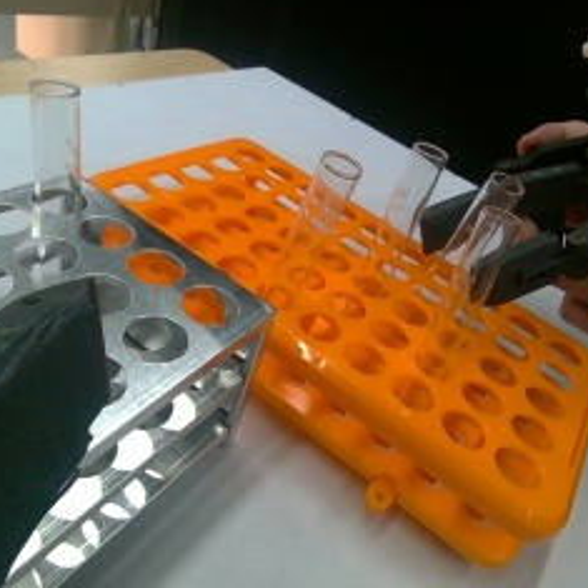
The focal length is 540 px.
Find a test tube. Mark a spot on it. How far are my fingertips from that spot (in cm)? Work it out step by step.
Where the fingertips would meet: pixel (363, 319), depth: about 11.2 cm
Test tube: pixel (291, 283), depth: about 22.1 cm
Forward = object depth - fingertip depth = 22.1 - 11.2 = 10.9 cm
Right of the fingertips: about -1.9 cm
Down from the fingertips: about -0.8 cm
Distance = sqrt(forward^2 + right^2 + down^2) = sqrt(10.9^2 + (-1.9)^2 + (-0.8)^2) = 11.1 cm
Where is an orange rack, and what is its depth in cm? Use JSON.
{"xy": [464, 444], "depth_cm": 20.7}
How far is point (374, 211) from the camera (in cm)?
41.7
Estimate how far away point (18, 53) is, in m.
2.025
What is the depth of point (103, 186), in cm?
25.0
